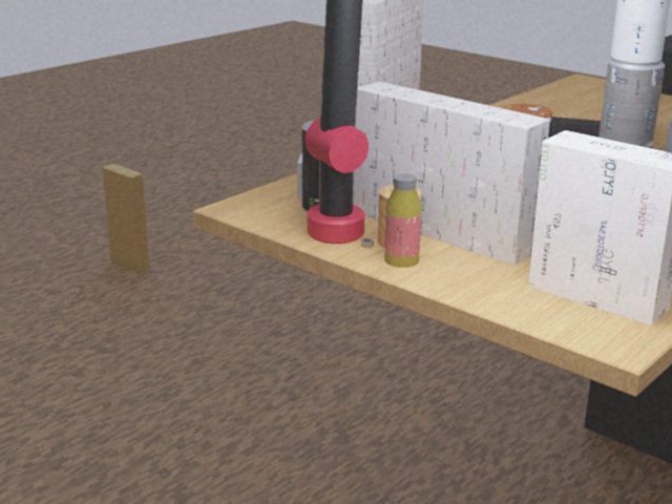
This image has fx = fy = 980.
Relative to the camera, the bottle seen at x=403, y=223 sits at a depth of one hundred twenty-eight centimetres.
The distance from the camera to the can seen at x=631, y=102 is one hundred thirty centimetres.
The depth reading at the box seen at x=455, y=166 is one hundred thirty-three centimetres.
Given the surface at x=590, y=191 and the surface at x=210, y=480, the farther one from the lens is the surface at x=210, y=480.
